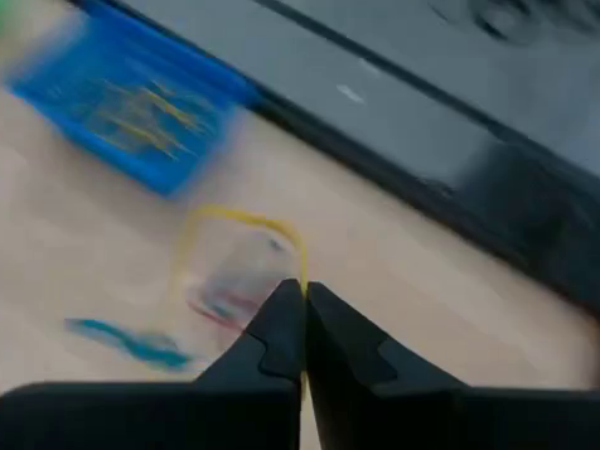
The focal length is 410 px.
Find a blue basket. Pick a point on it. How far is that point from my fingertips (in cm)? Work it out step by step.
Where the fingertips would meet: pixel (308, 295), depth ≈ 10.9 cm
Blue basket: pixel (107, 80), depth ≈ 37.1 cm
Forward = object depth - fingertip depth = 37.1 - 10.9 = 26.2 cm
Right of the fingertips ≈ -15.7 cm
Down from the fingertips ≈ -15.2 cm
Distance = √(forward² + right² + down²) = √(26.2² + (-15.7)² + (-15.2)²) = 34.1 cm
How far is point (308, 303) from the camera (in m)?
0.09
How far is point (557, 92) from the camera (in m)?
1.43
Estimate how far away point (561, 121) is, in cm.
136.6
